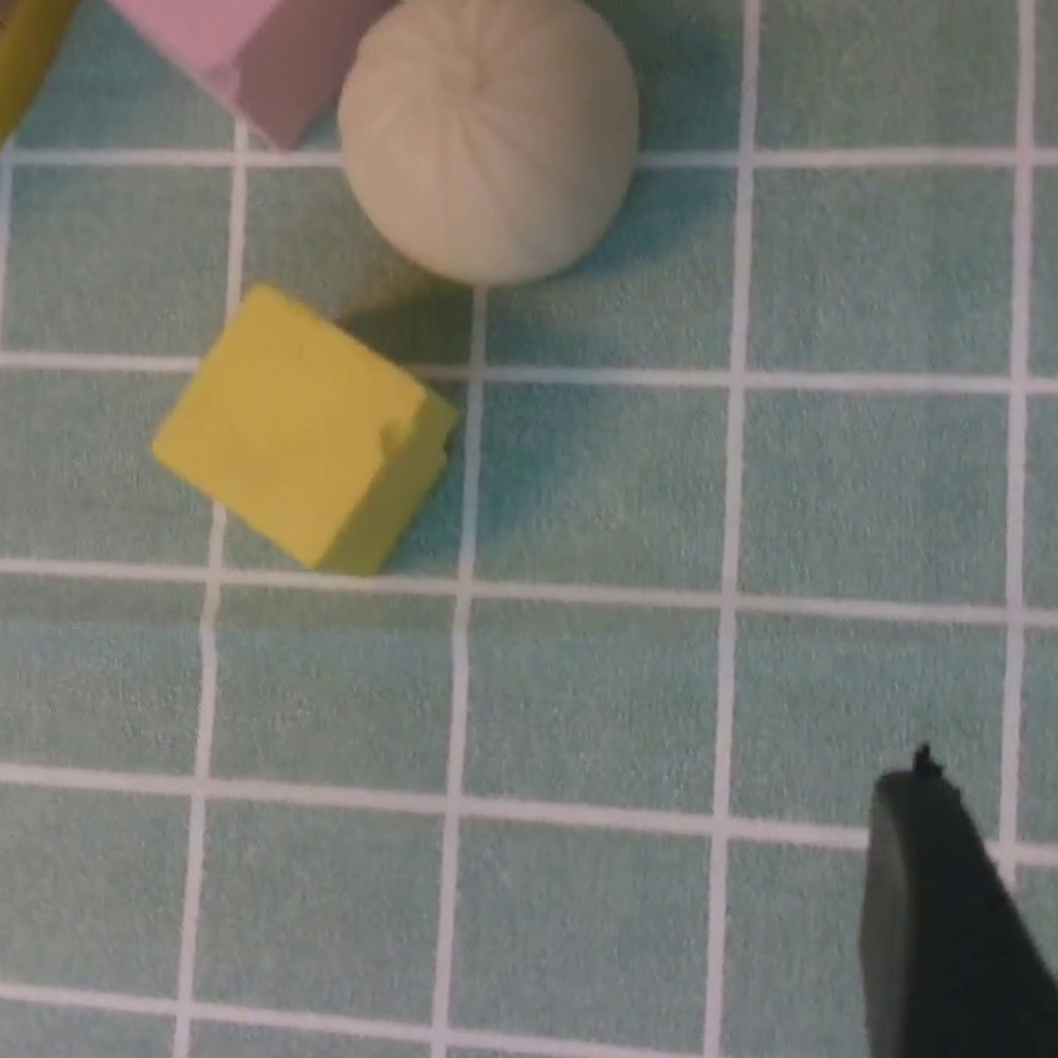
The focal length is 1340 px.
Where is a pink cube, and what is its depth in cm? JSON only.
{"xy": [261, 43], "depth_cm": 23.1}
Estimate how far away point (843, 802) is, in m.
0.237
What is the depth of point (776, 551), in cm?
24.1
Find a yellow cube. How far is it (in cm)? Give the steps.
Pixel: (307, 429)
Edge pixels: (200, 367), (417, 508)
Size in the image = sqrt((417 - 200)**2 + (508 - 367)**2) = 259 px
True size ~ 4.5 cm
Depth = focal length * true size / size in the image = 1340 * 4.5 / 259 = 23.3 cm
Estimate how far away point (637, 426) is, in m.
0.247
